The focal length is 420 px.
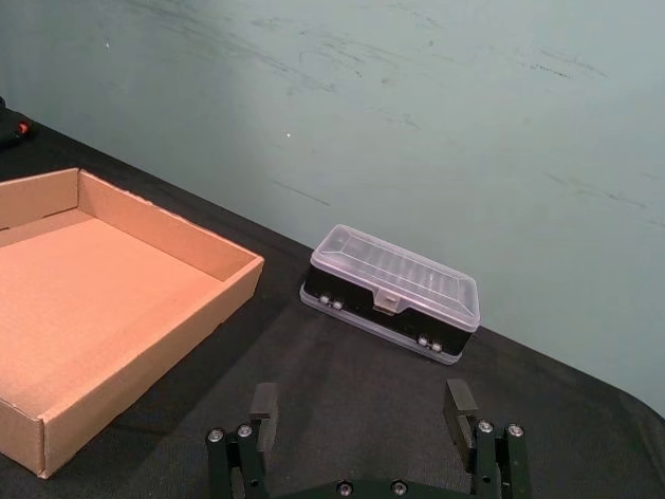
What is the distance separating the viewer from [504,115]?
59.6 cm

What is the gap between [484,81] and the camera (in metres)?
0.590

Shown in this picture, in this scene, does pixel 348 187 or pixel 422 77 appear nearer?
pixel 422 77

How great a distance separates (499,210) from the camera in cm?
64.3

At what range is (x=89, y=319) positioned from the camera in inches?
10.99

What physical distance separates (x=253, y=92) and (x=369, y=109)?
0.208m

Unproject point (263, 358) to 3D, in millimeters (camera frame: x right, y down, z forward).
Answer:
(-50, 80, 303)

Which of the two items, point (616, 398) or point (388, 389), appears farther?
point (616, 398)

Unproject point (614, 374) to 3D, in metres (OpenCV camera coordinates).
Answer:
(0.458, 0.203, 0.672)

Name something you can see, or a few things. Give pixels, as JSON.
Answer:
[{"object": "clear lid", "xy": [393, 290]}]

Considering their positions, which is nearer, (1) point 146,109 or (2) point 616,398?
(2) point 616,398

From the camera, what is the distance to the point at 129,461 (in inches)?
8.29

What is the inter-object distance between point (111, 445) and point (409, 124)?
1.878ft

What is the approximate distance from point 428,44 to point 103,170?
1.536ft

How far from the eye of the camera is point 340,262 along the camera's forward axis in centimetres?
36.1

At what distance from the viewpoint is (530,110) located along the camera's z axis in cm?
58.2

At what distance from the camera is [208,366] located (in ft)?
0.921

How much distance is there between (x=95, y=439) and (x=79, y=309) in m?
0.104
